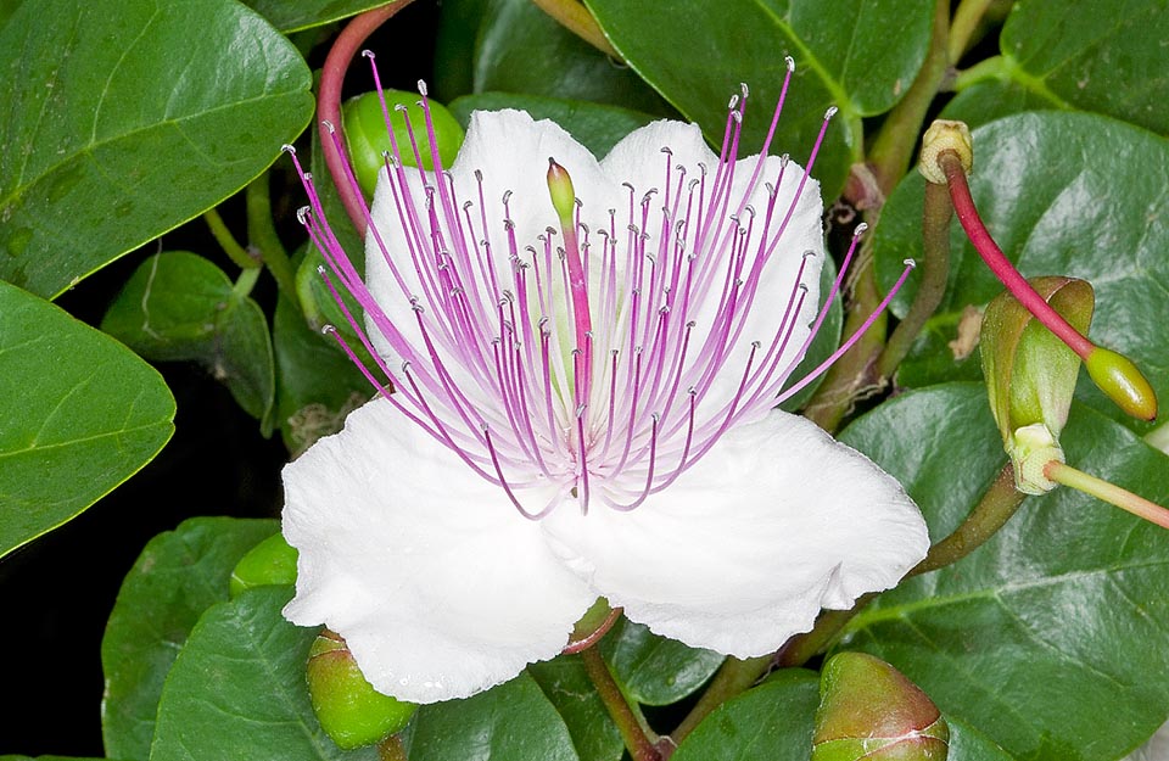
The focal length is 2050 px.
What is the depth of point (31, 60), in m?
0.21
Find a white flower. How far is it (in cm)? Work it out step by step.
Position in the image: (581, 417)
Edges: (333, 626), (820, 212)
Apparent size = sqrt((820 - 333)^2 + (626 - 212)^2) = 639 px
Physical size ≈ 5.9 cm
Depth = focal length * physical size / apparent size = 2050 * 5.9 / 639 = 18.9 cm
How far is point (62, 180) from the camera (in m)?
0.21
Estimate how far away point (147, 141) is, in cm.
20.7
